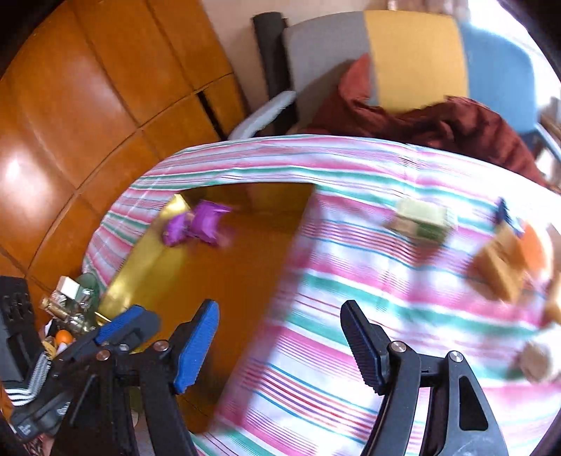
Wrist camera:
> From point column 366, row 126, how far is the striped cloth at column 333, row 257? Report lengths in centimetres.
49.2
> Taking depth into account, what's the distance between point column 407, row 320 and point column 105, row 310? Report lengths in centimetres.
40.1
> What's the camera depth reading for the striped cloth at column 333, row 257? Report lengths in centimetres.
22.9
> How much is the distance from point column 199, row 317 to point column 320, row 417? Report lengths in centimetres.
13.8
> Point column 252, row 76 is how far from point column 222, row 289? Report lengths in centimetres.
135.2
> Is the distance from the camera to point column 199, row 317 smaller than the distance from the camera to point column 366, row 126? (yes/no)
Yes
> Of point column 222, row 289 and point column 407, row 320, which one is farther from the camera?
point column 222, row 289
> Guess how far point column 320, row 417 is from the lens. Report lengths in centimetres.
13.5
